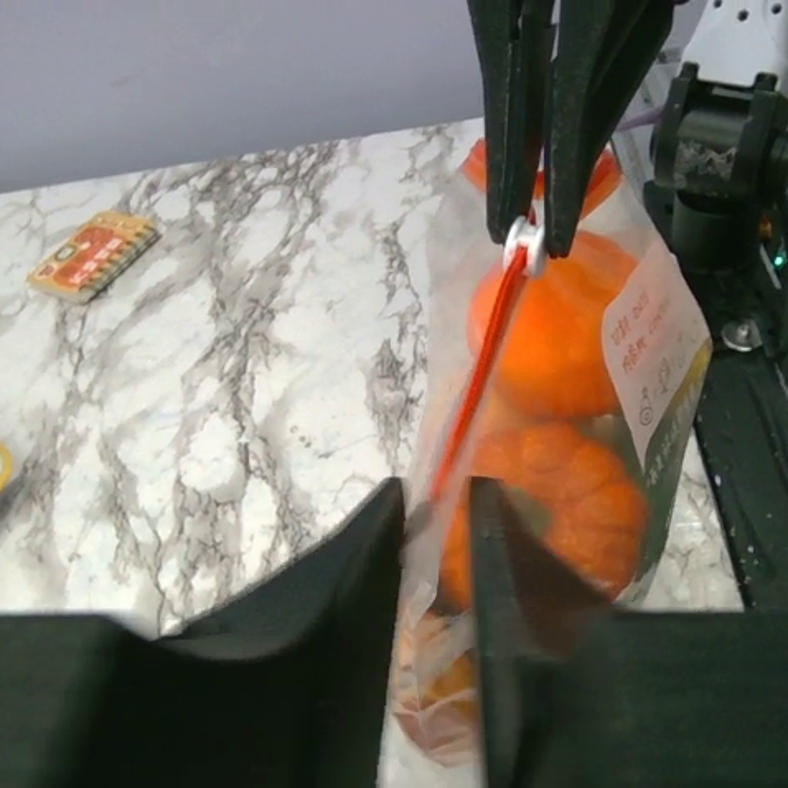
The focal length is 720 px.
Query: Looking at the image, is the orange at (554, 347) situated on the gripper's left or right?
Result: right
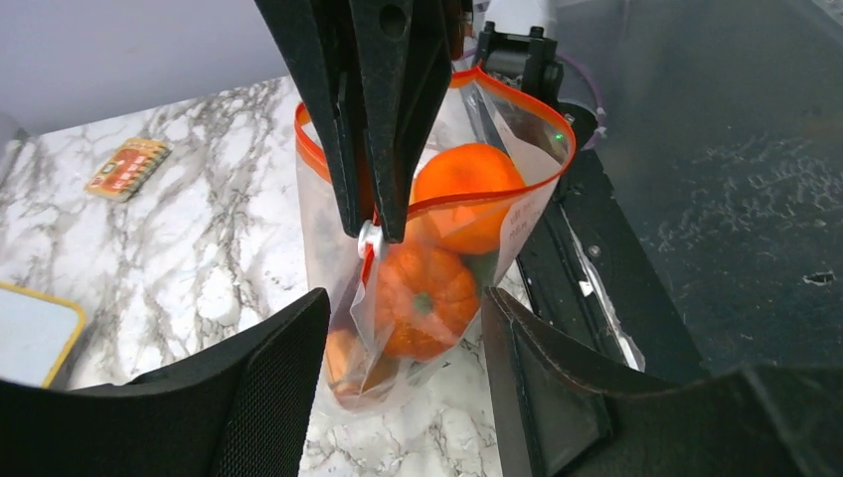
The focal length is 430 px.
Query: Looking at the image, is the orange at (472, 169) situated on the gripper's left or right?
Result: right
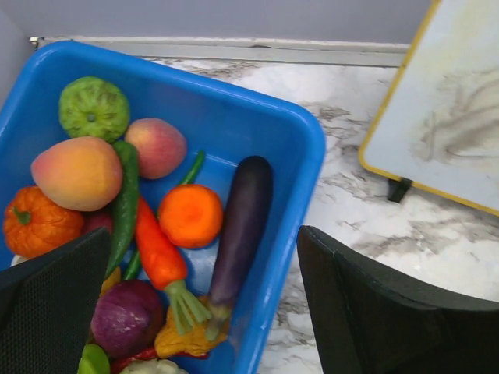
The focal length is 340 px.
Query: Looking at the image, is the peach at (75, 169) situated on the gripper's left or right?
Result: left
